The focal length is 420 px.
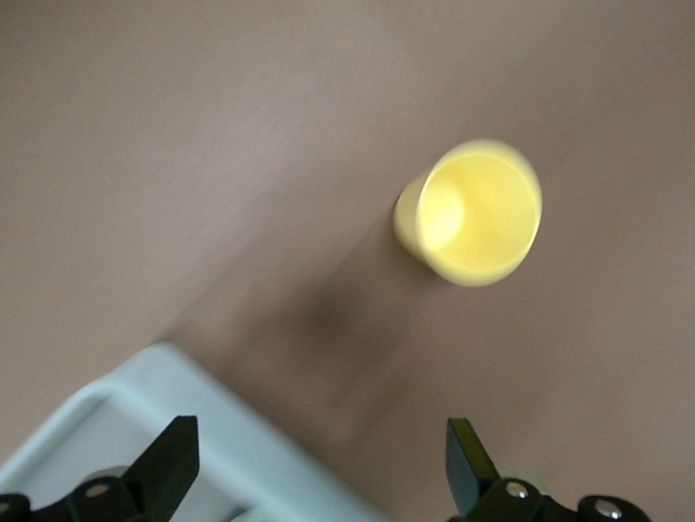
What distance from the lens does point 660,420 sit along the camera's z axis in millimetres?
375

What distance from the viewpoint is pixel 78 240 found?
0.27 meters

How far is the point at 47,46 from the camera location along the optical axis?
251mm

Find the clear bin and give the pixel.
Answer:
[162, 397]

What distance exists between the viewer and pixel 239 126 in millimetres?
278

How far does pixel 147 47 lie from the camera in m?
0.26

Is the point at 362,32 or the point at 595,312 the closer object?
the point at 362,32

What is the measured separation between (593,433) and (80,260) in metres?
0.43

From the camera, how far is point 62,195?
0.26m

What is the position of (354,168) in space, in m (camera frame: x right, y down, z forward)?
(0.003, -0.069, 0.296)

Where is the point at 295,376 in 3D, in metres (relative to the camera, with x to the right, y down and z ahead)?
(-0.040, 0.082, 0.309)

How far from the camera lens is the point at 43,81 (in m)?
0.25

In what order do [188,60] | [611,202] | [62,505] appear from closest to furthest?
[62,505] < [188,60] < [611,202]

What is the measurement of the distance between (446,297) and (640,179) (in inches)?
7.32

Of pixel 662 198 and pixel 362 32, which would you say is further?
pixel 662 198

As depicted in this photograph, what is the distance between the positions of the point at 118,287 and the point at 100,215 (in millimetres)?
48

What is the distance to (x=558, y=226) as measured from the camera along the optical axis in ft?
1.09

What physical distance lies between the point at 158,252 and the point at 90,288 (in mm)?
49
